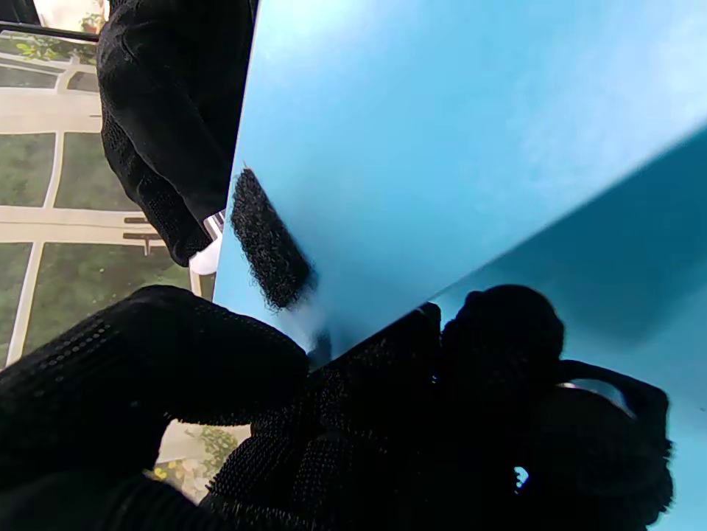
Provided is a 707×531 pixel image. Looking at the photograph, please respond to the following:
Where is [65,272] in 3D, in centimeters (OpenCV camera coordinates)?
(-39.0, 0.9, 52.0)

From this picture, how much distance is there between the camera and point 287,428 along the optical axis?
0.090m

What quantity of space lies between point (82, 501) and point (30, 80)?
1.034 meters

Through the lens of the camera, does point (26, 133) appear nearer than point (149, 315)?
No

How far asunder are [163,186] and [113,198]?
56.4 centimetres

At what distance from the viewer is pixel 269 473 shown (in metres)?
0.082

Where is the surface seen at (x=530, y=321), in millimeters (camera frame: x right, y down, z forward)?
(35, 11, 83)

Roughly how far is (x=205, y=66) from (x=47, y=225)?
0.569 metres

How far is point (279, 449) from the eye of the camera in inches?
3.39

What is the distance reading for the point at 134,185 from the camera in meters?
0.183

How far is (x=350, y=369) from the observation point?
0.290ft

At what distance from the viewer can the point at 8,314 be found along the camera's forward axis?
457 mm

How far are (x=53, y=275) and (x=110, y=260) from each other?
73mm

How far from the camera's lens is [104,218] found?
2.017ft

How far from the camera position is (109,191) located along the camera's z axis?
2.158 ft

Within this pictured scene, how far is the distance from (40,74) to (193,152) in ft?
3.119

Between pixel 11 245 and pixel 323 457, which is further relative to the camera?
pixel 11 245

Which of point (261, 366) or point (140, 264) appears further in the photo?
point (140, 264)

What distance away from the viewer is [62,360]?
0.057m

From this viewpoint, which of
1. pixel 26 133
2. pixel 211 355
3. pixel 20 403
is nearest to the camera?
pixel 20 403

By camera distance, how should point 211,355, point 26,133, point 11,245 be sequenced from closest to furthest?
1. point 211,355
2. point 11,245
3. point 26,133

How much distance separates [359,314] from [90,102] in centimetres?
95.8

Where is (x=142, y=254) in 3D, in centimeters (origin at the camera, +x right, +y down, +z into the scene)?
(-32.0, -1.6, 59.2)
